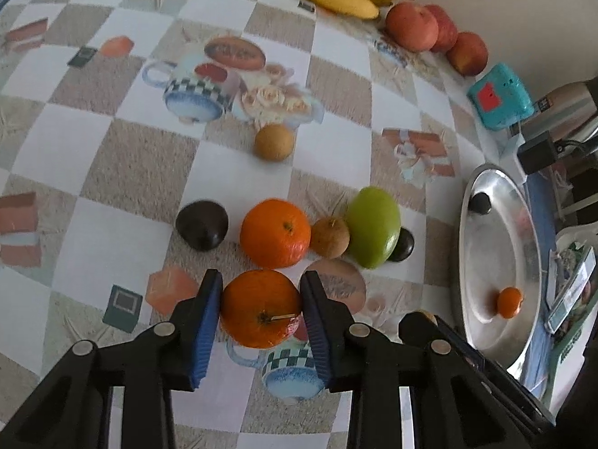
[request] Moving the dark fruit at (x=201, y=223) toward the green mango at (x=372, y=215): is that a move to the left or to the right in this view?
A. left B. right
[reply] B
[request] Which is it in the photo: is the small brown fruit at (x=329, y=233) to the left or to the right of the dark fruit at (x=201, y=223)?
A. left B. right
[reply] B
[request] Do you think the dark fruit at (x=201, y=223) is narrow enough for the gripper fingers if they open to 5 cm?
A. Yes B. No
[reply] A
